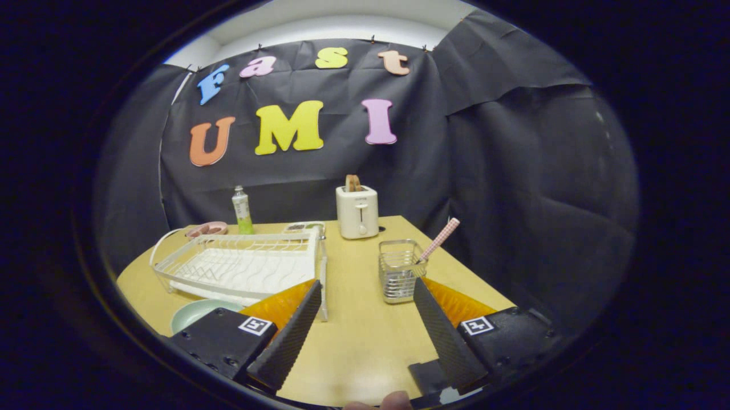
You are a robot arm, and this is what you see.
Depth of pixel (222, 142) from the viewer?
656 mm

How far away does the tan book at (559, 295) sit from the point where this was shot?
No tan book in view, so I can't say.

Work out how far the wooden counter at (365, 341) is from the camera's viewpoint.
192 mm

